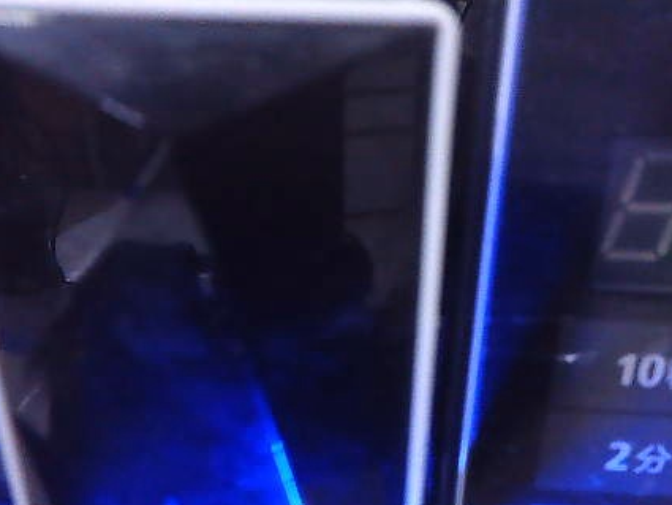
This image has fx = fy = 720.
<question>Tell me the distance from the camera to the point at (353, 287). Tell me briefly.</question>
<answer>Estimated at 5.4 centimetres.</answer>
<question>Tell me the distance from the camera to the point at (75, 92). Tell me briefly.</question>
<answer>Estimated at 4.9 centimetres.</answer>
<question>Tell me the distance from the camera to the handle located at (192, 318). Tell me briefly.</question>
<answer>Estimated at 5.5 centimetres.</answer>
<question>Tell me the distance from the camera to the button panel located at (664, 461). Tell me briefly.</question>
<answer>Estimated at 9.7 centimetres.</answer>
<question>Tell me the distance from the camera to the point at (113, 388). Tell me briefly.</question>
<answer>Estimated at 5.8 centimetres.</answer>
